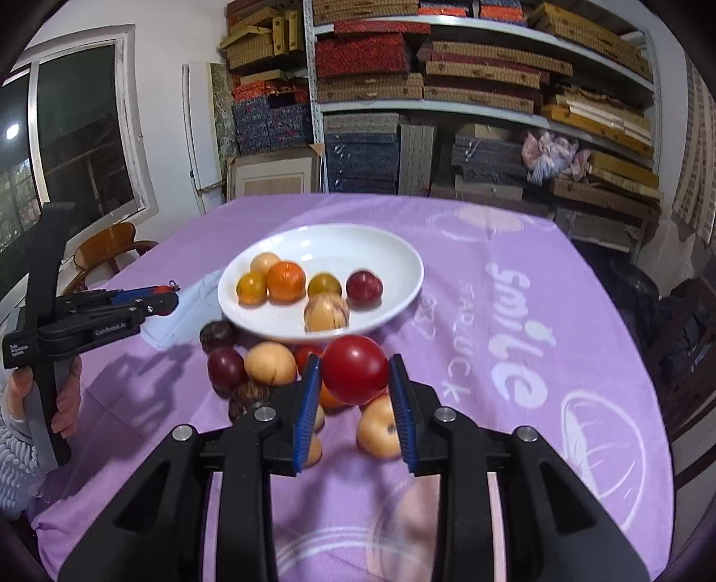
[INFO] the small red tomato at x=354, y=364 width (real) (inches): 1
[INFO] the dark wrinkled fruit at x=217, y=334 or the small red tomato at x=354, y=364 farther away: dark wrinkled fruit
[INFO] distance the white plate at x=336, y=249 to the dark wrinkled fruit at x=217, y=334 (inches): 9
